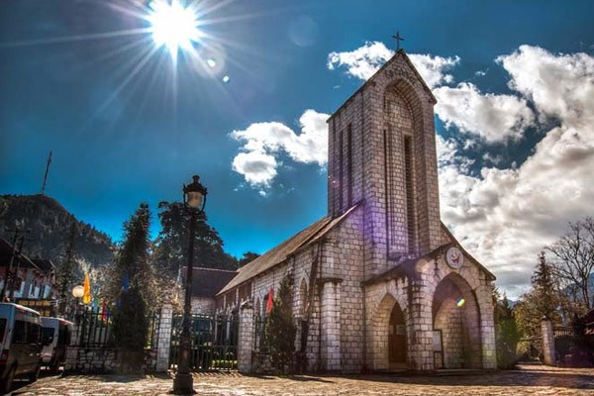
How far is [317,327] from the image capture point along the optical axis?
19812 mm

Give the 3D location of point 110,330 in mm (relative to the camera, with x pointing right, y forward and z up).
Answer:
(-7387, 17531, -5232)

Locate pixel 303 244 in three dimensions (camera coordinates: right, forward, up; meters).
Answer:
(0.34, 23.44, -2.44)

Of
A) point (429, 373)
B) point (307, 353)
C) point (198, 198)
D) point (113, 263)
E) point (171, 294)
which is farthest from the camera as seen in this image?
point (171, 294)

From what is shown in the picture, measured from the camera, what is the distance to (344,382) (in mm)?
13711

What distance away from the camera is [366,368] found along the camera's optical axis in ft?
64.3

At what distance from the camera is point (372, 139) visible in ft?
75.3

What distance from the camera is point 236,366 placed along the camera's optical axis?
20984 millimetres

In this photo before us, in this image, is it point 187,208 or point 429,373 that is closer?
point 187,208

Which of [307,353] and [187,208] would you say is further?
[307,353]

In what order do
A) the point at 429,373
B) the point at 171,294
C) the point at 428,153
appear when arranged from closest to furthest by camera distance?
the point at 429,373, the point at 428,153, the point at 171,294

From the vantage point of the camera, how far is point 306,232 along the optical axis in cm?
2969

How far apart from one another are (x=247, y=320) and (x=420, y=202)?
1086cm

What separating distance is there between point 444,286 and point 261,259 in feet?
65.9

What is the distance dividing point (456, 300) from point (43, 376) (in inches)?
678

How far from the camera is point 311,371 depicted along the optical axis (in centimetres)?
1903

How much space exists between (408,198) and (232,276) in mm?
31380

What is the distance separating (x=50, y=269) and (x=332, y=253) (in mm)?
52258

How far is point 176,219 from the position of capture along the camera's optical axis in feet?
217

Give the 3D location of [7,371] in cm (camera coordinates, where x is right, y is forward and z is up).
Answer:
(-639, 977, -383)

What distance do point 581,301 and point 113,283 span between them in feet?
142

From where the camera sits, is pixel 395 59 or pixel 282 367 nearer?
pixel 282 367

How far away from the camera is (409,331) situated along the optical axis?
17.2m
